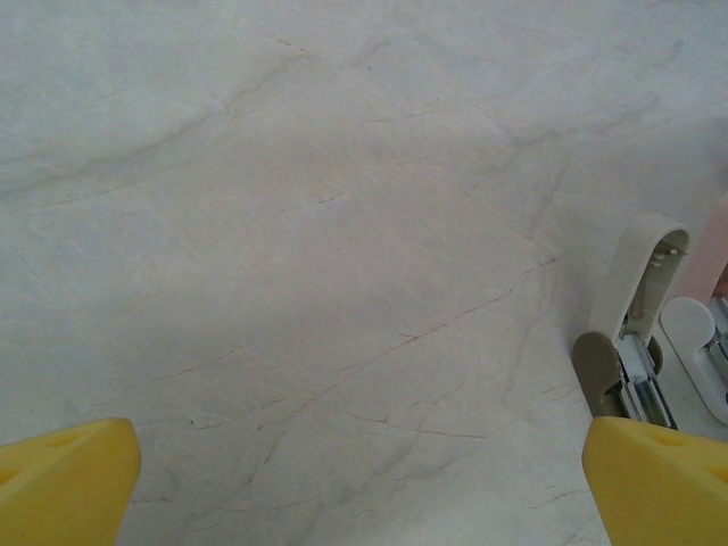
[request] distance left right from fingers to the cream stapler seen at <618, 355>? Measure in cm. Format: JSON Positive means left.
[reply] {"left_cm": -11.3}
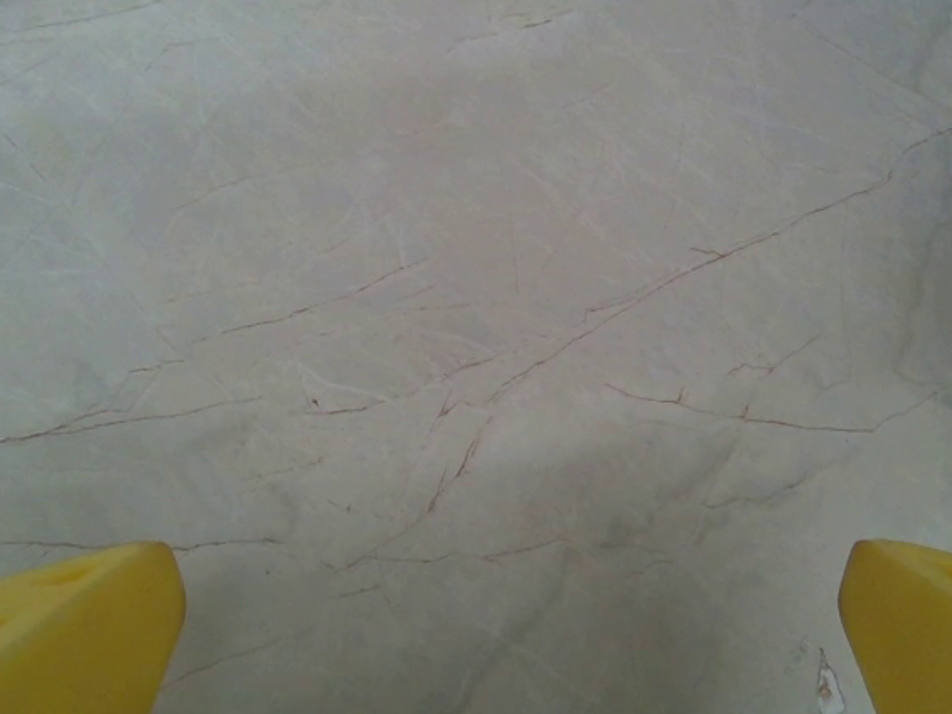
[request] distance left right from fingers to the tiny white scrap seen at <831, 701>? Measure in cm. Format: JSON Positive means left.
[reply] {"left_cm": -6.0}
